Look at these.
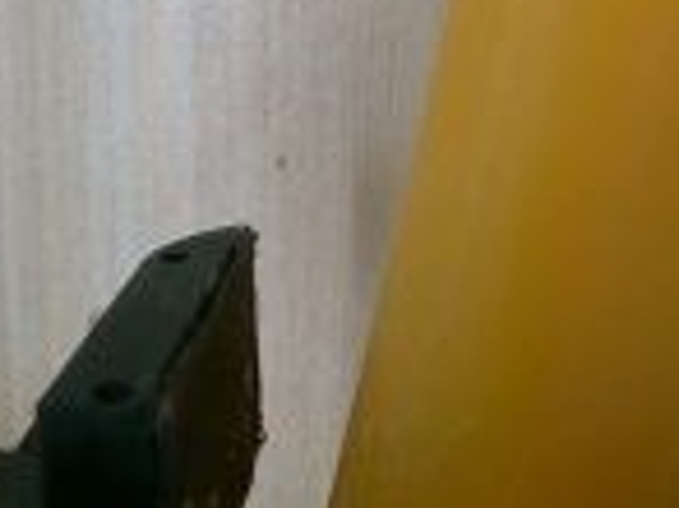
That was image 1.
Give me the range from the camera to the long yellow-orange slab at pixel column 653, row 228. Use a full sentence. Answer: In this image, the depth of the long yellow-orange slab at pixel column 653, row 228 is roughly 6.0 centimetres.
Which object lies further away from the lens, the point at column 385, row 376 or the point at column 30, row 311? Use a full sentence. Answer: Between the point at column 385, row 376 and the point at column 30, row 311, the object deeper in the scene is the point at column 30, row 311.
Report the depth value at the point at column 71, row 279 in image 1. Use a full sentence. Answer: The point at column 71, row 279 in image 1 is at a depth of 14.7 centimetres.
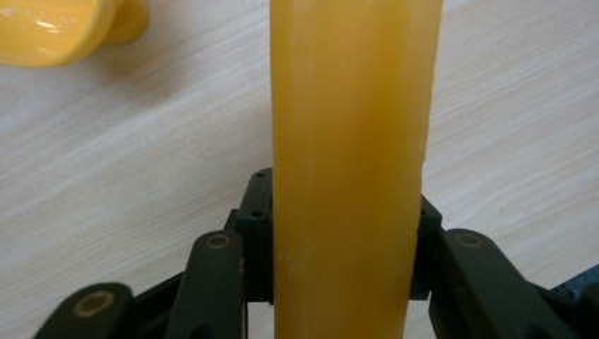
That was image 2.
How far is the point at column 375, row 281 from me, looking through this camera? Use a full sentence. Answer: Along the camera's viewing axis, the point at column 375, row 281 is 6.8 centimetres out.
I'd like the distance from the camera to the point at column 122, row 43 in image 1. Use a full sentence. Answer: The point at column 122, row 43 in image 1 sits 13.8 centimetres from the camera.
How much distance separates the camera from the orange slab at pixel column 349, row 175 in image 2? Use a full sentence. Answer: Relative to the camera, the orange slab at pixel column 349, row 175 in image 2 sits at a depth of 6.1 centimetres.
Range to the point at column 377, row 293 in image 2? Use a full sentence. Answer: The distance between the lens and the point at column 377, row 293 in image 2 is 7.0 centimetres.
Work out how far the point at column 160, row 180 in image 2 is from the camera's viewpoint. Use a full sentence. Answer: The point at column 160, row 180 in image 2 is at a depth of 16.8 centimetres.
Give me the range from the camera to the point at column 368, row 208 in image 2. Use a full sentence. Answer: The distance between the camera and the point at column 368, row 208 in image 2 comes out to 6.3 centimetres.
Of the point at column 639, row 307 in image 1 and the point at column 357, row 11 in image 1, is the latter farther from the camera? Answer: yes
